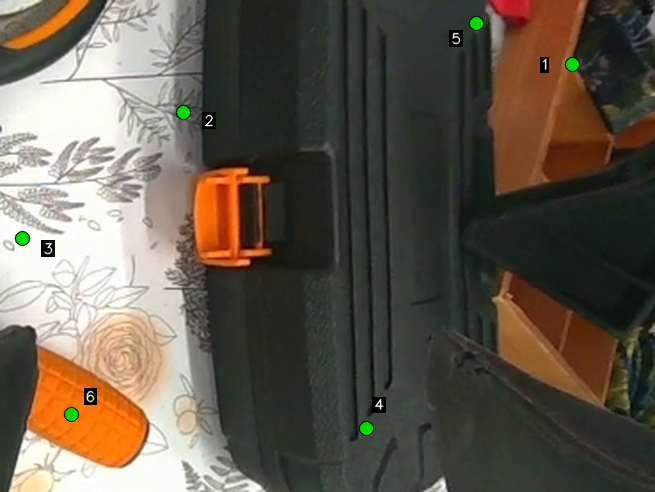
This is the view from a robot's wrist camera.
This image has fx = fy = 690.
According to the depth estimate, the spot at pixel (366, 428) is 27.5 cm from the camera.
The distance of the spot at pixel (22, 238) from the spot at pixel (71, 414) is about 6.3 cm.
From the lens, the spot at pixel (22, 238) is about 22.9 cm away.
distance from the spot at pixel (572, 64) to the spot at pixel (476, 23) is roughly 17.3 cm
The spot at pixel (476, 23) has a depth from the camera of 31.6 cm.
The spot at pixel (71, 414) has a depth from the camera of 21.7 cm.
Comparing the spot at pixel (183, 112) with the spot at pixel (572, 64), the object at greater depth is the spot at pixel (572, 64).
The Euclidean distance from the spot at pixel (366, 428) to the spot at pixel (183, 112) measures 14.8 cm.
